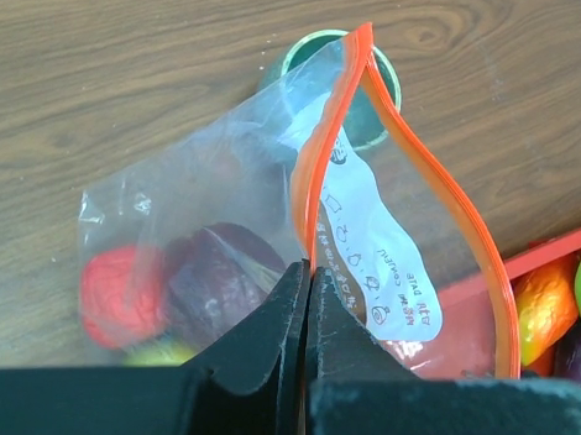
Depth check: which is nearer the camera, the spot at (x=37, y=220) or the spot at (x=518, y=24)?
The spot at (x=37, y=220).
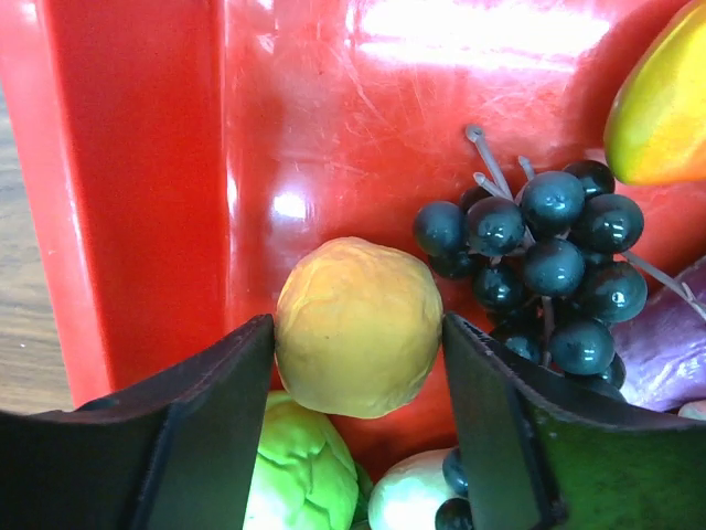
Depth check: which is nearer the camera, the spot at (x=584, y=258) or the spot at (x=59, y=383)?
The spot at (x=584, y=258).
